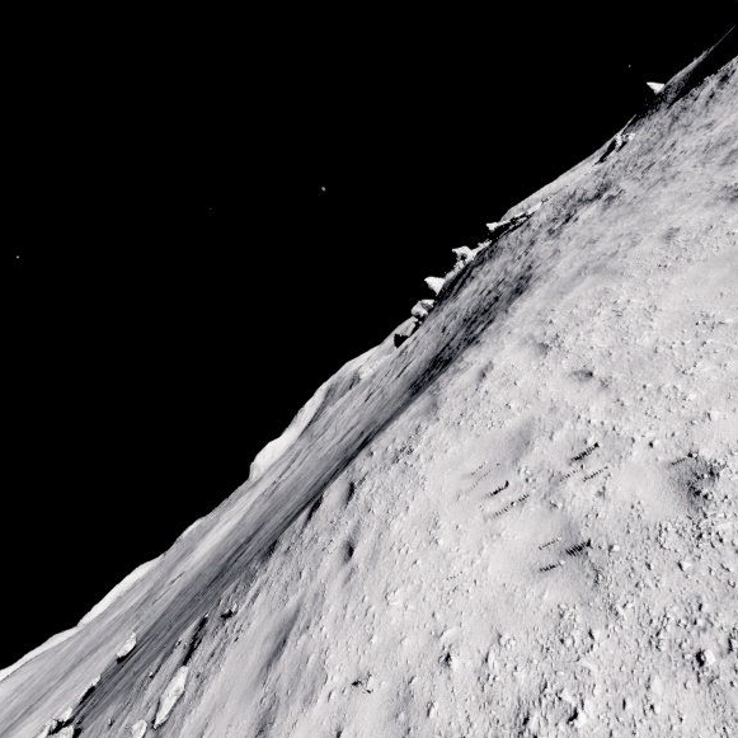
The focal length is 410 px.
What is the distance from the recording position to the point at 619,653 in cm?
284

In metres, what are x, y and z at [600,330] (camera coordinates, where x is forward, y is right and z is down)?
(6.28, 3.57, -0.58)

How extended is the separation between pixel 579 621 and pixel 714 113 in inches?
885

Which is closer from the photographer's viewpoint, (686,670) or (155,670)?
(686,670)

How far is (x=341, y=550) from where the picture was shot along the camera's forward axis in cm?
597

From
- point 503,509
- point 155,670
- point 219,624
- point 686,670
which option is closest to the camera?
point 686,670

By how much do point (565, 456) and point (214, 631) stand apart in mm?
6621

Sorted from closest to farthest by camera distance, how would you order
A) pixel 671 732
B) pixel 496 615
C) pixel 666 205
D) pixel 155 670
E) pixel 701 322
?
pixel 671 732, pixel 496 615, pixel 701 322, pixel 155 670, pixel 666 205

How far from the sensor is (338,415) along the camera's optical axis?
25530 millimetres

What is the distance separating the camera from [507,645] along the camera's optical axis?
336 centimetres

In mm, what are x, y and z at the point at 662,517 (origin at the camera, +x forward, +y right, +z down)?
(3372, 2434, 1236)

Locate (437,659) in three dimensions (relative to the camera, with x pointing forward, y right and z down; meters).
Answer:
(3.63, 0.62, 2.60)

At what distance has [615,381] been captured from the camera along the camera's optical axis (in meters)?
5.13

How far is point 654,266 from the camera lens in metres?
6.73

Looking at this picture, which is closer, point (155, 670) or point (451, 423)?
point (451, 423)

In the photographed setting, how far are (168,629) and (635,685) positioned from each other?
12158 mm

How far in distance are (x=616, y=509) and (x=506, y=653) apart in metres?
1.59

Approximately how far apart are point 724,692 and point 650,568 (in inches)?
34.0

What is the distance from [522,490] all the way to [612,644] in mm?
1814

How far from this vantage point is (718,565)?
2.84 metres

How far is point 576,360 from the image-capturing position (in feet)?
19.8

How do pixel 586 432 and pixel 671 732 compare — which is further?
pixel 586 432

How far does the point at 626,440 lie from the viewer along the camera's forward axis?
14.0 feet
